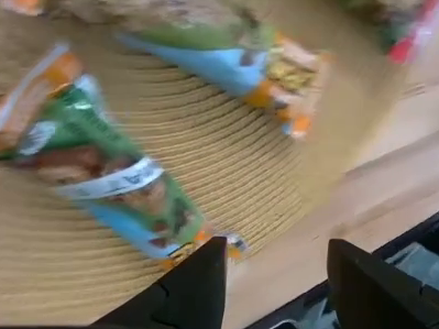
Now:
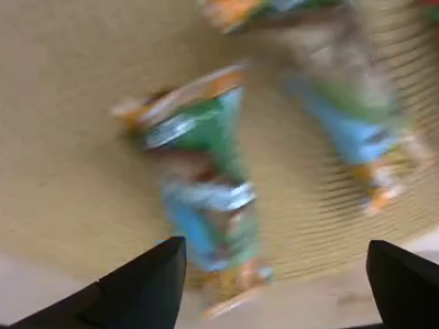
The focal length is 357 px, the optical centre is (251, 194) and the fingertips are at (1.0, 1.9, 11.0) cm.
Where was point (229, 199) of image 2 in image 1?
[137, 178]
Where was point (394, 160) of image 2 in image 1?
[283, 72]
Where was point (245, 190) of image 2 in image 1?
[149, 164]
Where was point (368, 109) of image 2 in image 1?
[216, 33]
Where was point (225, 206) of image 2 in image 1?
[137, 187]
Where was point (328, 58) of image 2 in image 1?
[143, 3]
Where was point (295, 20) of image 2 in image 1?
out of view
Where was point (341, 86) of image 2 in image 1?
[176, 22]
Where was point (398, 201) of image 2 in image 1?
[322, 111]
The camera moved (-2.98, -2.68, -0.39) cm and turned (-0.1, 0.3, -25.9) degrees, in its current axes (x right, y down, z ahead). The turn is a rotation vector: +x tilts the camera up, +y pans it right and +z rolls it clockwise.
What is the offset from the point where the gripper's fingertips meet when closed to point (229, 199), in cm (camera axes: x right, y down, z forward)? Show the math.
Same point in image 1: (137, 178)
Lens distortion: small
With the camera's turn undone = (137, 178) rotated by (0.1, -0.3, 25.9) degrees = (154, 129)
Disparity in x = 154 − 229 = -75 px
Pixels from centre = 154 − 251 = -97 px
Depth = (focal length × move right − pixels from centre × move ahead) / disparity = (357 × (-2.98) − (-97) × (-0.39)) / (-75) = (-1063.86 − 37.83) / (-75) = -1101.69 / (-75) = 14.7 cm
Right of the camera = (x − centre x) × depth / focal length = (229 − 251) × 14.7 / 357 = -0.9 cm
Down from the camera = (y − centre y) × depth / focal length = (199 − 194) × 14.7 / 357 = 0.2 cm
Offset = (right, down, depth) − fingertips = (-0.9, 0.2, 14.7) − (1.0, 1.9, 11.0) = (-1.9, -1.7, 3.7) cm
Would closing now pinch that exact spot? no
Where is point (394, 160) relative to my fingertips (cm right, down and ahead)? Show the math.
Same point in image 1: (283, 72)
Lens distortion: small
With the camera's turn undone = (283, 72) rotated by (0.1, -0.3, 25.9) degrees = (331, 97)
Disparity in x = 331 − 394 = -63 px
Pixels from centre = 331 − 251 = 80 px
Depth = (focal length × move right − pixels from centre × move ahead) / disparity = (357 × (-2.98) − 80 × (-0.39)) / (-63) = (-1063.86 − (-31.2)) / (-63) = -1032.66 / (-63) = 16.4 cm
Right of the camera = (x − centre x) × depth / focal length = (394 − 251) × 16.4 / 357 = 6.6 cm
Down from the camera = (y − centre y) × depth / focal length = (160 − 194) × 16.4 / 357 = -1.6 cm
Offset = (right, down, depth) − fingertips = (6.6, -1.6, 16.4) − (1.0, 1.9, 11.0) = (5.6, -3.5, 5.4) cm
Would closing now pinch that exact spot? no
